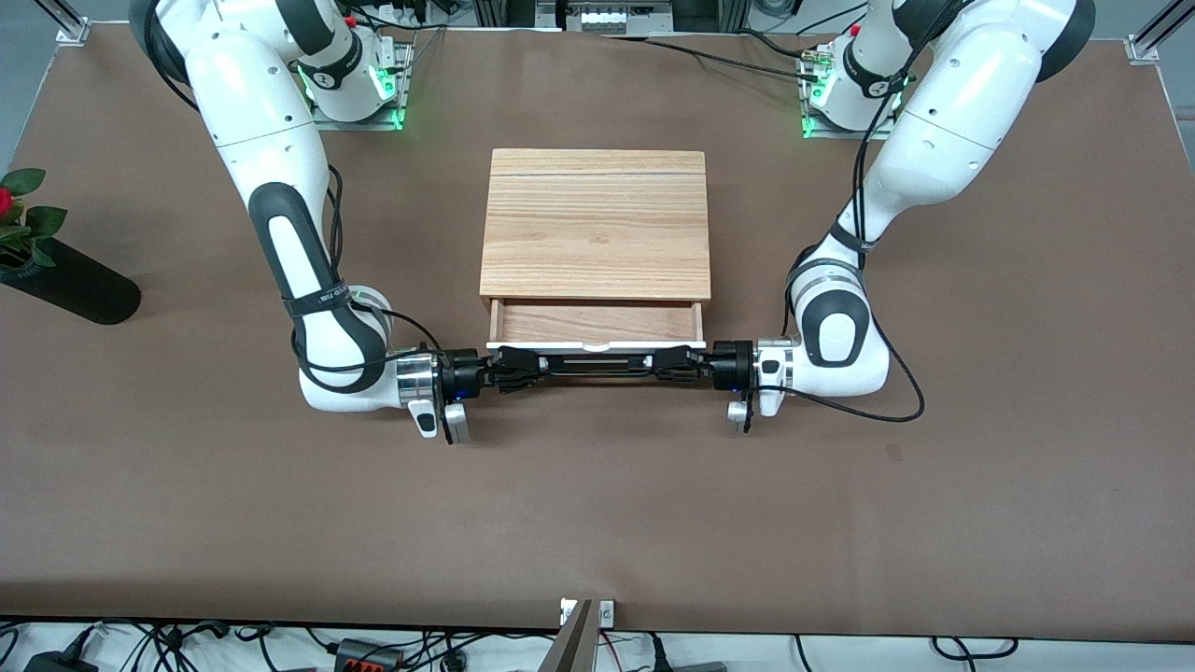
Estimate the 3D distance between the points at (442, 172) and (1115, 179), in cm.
135.4
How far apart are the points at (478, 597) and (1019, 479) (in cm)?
92.6
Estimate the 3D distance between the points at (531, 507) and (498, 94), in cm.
84.9
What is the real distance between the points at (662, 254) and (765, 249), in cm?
33.0
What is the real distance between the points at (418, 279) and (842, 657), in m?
0.97
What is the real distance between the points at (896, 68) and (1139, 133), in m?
0.59
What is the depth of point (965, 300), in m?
1.14
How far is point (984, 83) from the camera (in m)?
0.63
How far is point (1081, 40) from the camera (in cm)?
66.8
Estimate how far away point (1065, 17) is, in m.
0.66
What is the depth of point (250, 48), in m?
0.65
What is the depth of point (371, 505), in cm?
102.1
